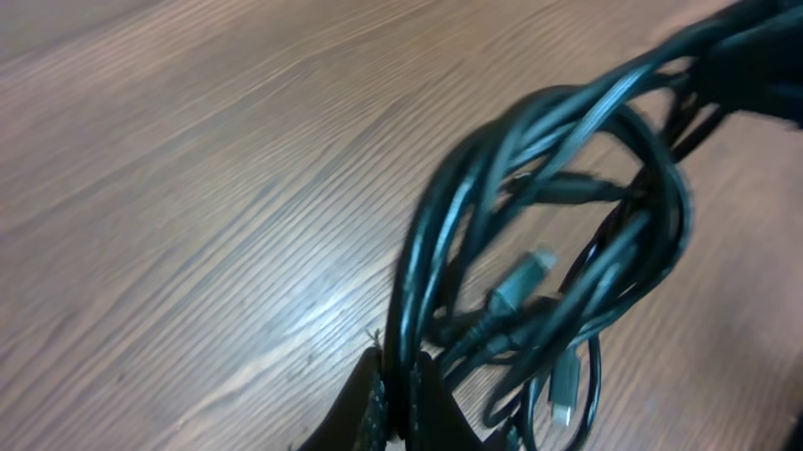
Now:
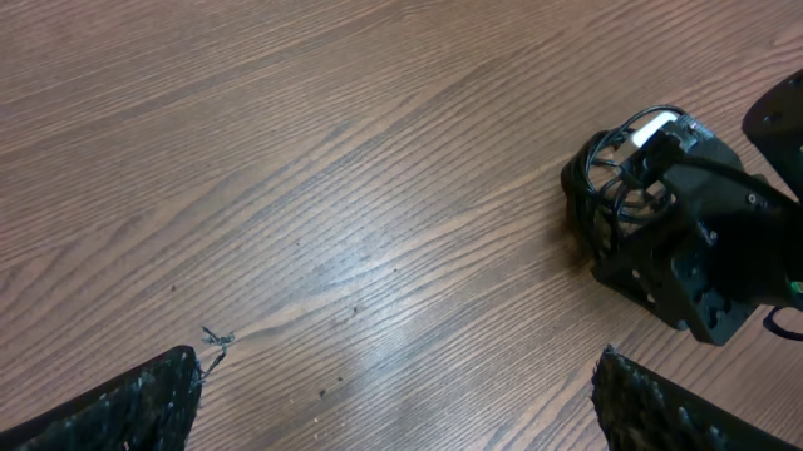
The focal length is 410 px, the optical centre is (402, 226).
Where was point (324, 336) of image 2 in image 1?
[283, 390]
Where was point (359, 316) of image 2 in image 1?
[315, 363]
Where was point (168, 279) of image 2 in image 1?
[116, 367]
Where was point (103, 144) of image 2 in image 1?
[30, 246]
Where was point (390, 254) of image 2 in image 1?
[336, 297]
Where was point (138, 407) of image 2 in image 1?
on the gripper
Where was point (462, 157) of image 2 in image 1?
[388, 191]
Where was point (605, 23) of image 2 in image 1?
[498, 47]
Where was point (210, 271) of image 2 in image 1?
[158, 350]
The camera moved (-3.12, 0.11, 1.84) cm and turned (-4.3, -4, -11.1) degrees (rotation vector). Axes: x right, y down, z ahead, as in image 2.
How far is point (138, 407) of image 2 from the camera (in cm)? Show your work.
Match in image 1: it moves with the camera, so can't triangulate
Depth ≈ 7.4 cm
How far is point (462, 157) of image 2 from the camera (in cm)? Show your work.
Match in image 1: (388, 191)
Lens distortion: small
Corrected for the turn = (388, 191) rotated by (4.3, 4, 11.1) degrees = (427, 161)
Shift in x = 427 - 462 = -35 px
Pixels from centre = 427 - 402 = 25 px
Depth = (focal length × move right - pixels from centre × move ahead) / shift = (410 × (-3.12) - 25 × 1.84) / (-35) = (-1279.2 - 46) / (-35) = -1325.2 / (-35) = 37.9 cm
